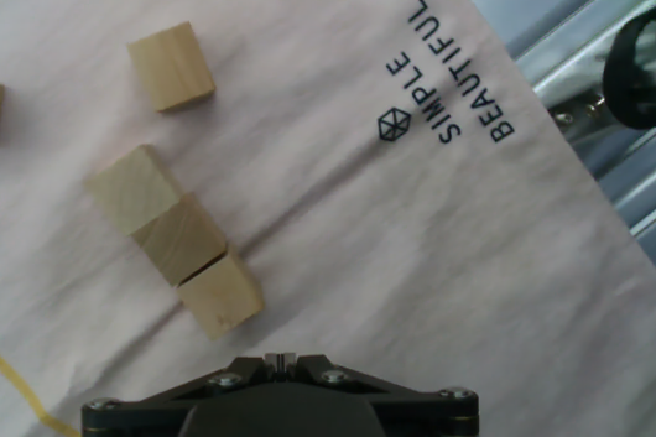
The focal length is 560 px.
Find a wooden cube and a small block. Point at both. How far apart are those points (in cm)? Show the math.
Wooden cube: pixel (181, 239), depth ≈ 25.1 cm
Small block: pixel (219, 294), depth ≈ 25.7 cm
Offset across the image ≈ 3.0 cm
Depth offset = 25.7 − 25.1 = 0.6 cm
Straight-line distance = √(offset across the image² + depth offset²) = √(3.0² + 0.6²) = 3.1 cm
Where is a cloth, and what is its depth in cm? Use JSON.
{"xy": [451, 265], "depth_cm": 29.6}
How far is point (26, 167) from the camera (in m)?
0.266
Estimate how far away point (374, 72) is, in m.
0.276
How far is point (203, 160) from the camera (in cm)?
27.5
